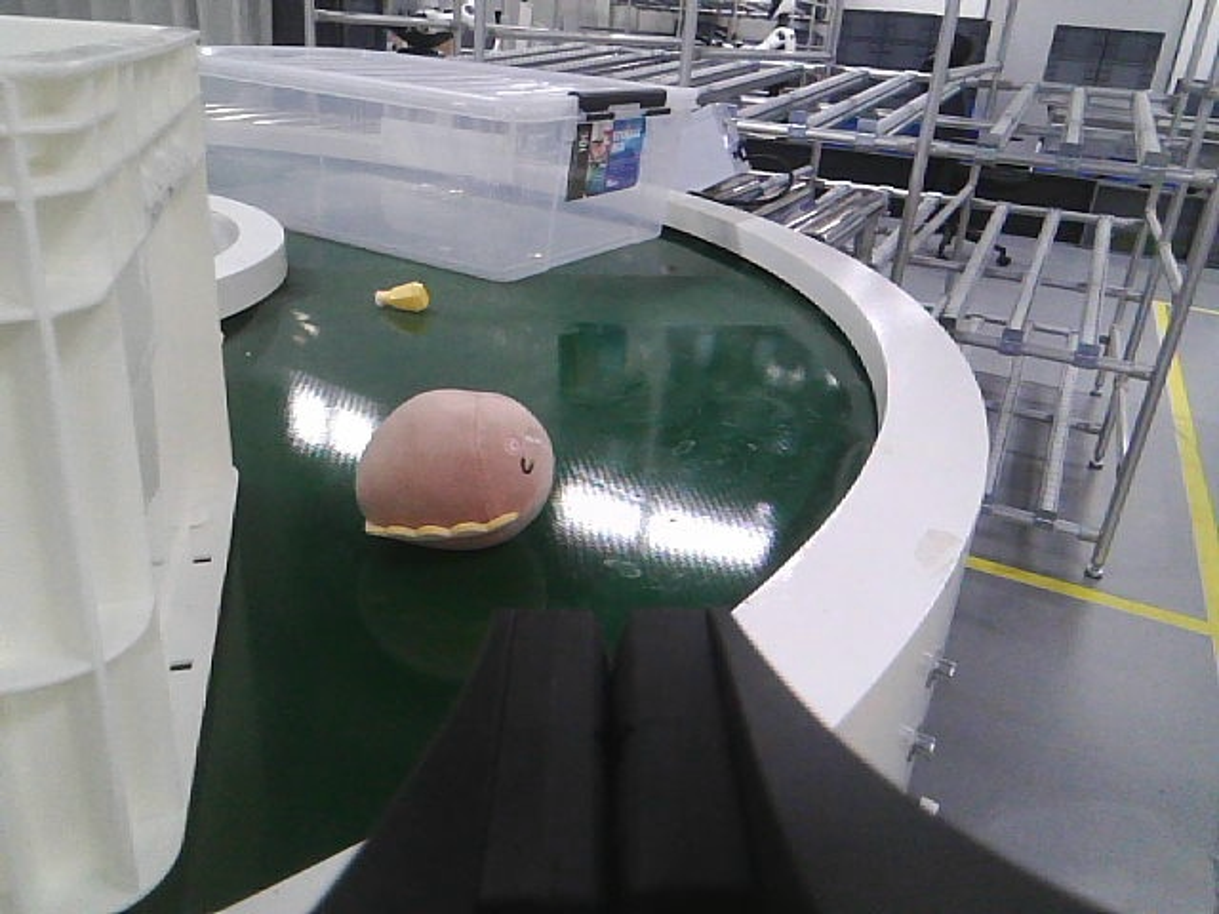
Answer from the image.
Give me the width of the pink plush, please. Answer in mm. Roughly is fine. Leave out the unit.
89
